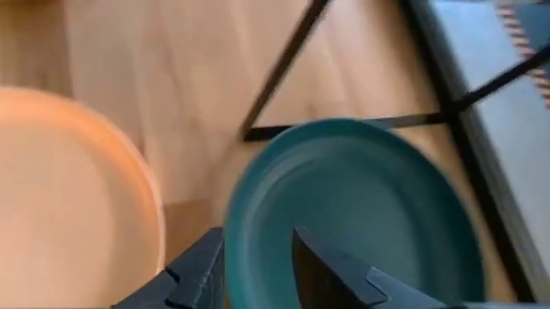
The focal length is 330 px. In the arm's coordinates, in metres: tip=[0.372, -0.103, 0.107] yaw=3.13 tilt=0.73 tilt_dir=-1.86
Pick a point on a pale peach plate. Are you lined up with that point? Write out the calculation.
Pale peach plate: pixel (32, 218)
Going straight down, the gripper lands at: (205, 269)
Offset right in the image: about -0.107 m
Offset up in the image: about 0.027 m
Image right, in the arm's axes = (cos(yaw), sin(yaw)) = (cos(3.13), sin(3.13)) = (-1.000, 0.012)
Image up, in the arm's axes = (-sin(yaw), cos(yaw)) = (-0.012, -1.000)
Move = offset right * image right + offset up * image up = -0.107 * (-1.000, 0.012) + 0.027 * (-0.012, -1.000) = (0.107, -0.028) m
Target = tip + move = (0.372, -0.103) + (0.107, -0.028) = (0.479, -0.131) m
Length of the move = sqrt(0.107^2 + (-0.028)^2) = 0.111 m
Lined up (within 0.02 m)? 0.111 >= 0.02, so no
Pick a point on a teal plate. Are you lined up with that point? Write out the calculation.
Teal plate: pixel (341, 181)
Going straight down, the gripper lands at: (205, 269)
Offset right in the image: about 0.102 m
Offset up in the image: about 0.066 m
Image right, in the arm's axes = (cos(yaw), sin(yaw)) = (cos(3.13), sin(3.13)) = (-1.000, 0.012)
Image up, in the arm's axes = (-sin(yaw), cos(yaw)) = (-0.012, -1.000)
Move = offset right * image right + offset up * image up = 0.102 * (-1.000, 0.012) + 0.066 * (-0.012, -1.000) = (-0.103, -0.065) m
Target = tip + move = (0.372, -0.103) + (-0.103, -0.065) = (0.269, -0.168) m
Length of the move = sqrt((-0.103)^2 + (-0.065)^2) = 0.122 m
Lined up (within 0.02 m)? 0.122 >= 0.02, so no
